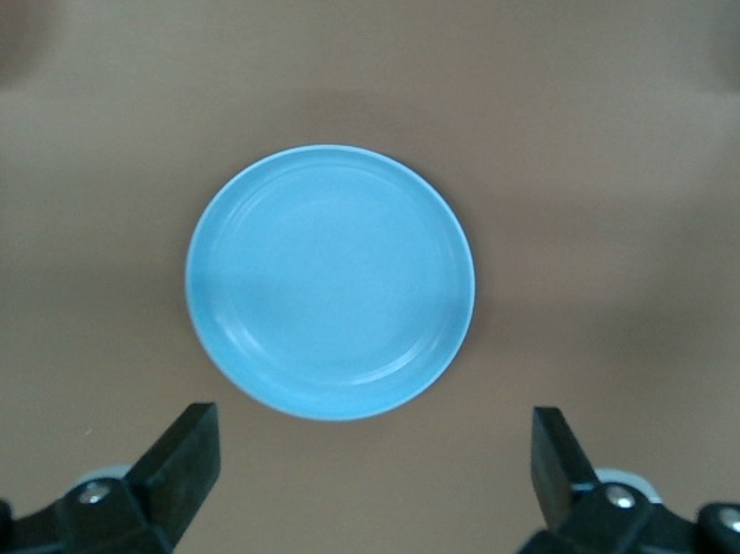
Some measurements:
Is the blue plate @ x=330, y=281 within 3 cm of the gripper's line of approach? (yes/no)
No
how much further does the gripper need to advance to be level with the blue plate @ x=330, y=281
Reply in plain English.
The axial distance from the jaws to the blue plate @ x=330, y=281 is 22.3 cm.
